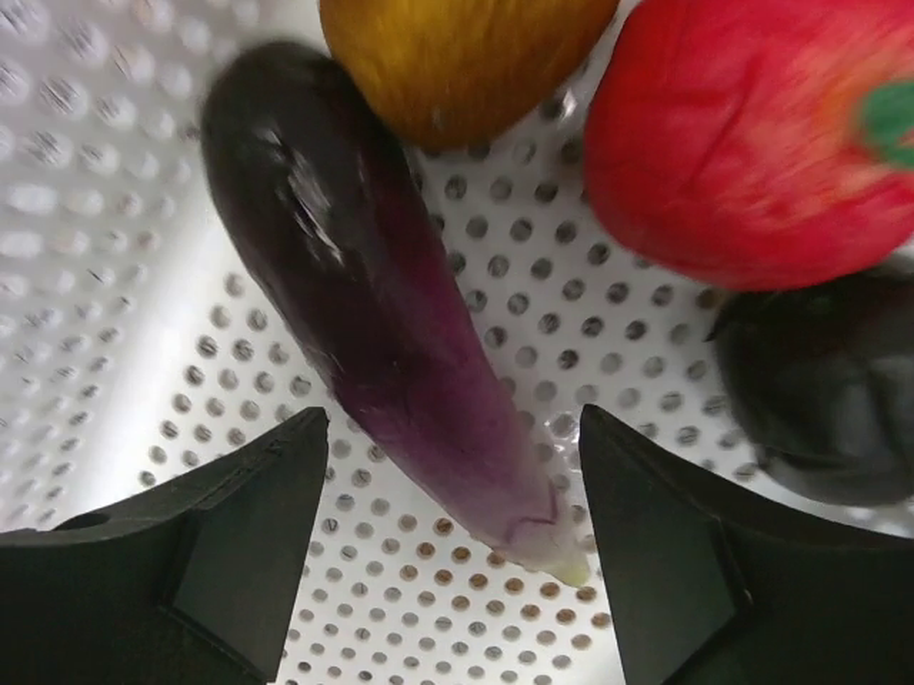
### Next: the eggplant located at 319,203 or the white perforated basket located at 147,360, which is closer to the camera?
eggplant

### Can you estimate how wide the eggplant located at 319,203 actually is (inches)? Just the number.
1.5

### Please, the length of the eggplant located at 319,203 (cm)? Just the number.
13.7

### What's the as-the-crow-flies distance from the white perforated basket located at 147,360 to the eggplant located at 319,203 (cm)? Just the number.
10.5

